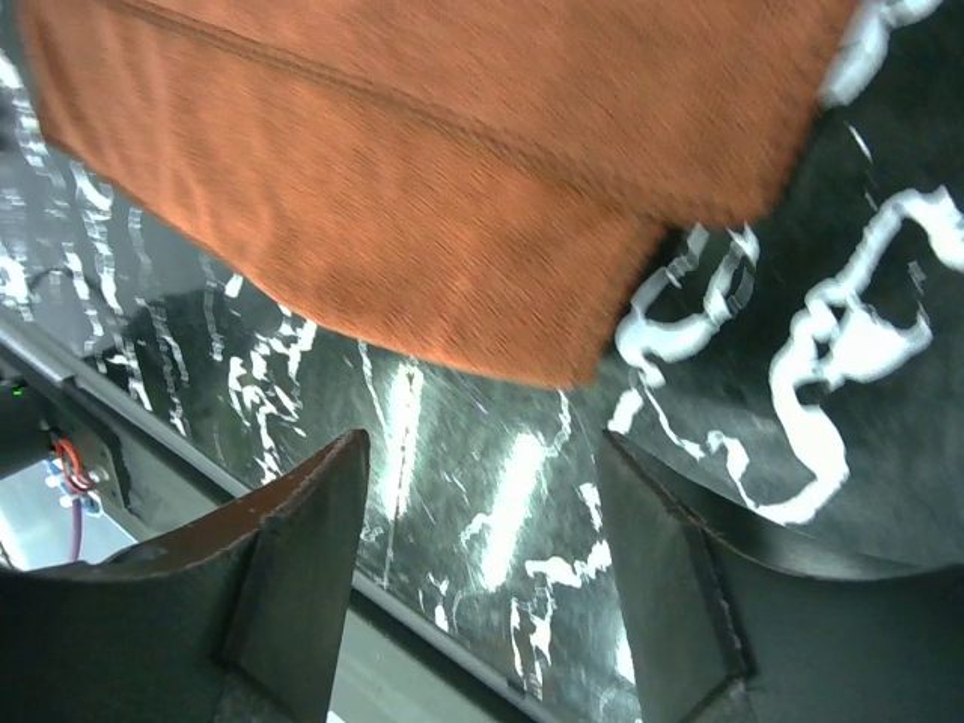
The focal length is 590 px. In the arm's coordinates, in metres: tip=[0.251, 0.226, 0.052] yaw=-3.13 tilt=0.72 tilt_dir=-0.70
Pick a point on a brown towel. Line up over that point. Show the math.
Brown towel: at (449, 179)
Going straight down, the gripper lands at: (543, 395)
Gap right in the image ≈ -0.032 m
Gap up in the image ≈ 0.059 m
Image right, in the arm's axes = (cos(yaw), sin(yaw)) = (cos(-3.13), sin(-3.13)) = (-1.000, -0.012)
Image up, in the arm's axes = (-sin(yaw), cos(yaw)) = (0.012, -1.000)
Move = gap right × image right + gap up × image up = -0.032 × (-1.000, -0.012) + 0.059 × (0.012, -1.000) = (0.033, -0.059) m
New position = tip + move = (0.251, 0.226) + (0.033, -0.059) = (0.284, 0.167) m
Distance to move = √(0.033² + (-0.059)²) = 0.068 m
Lined up before the move (within 0.02 m)? 0.068 ≥ 0.02, so no
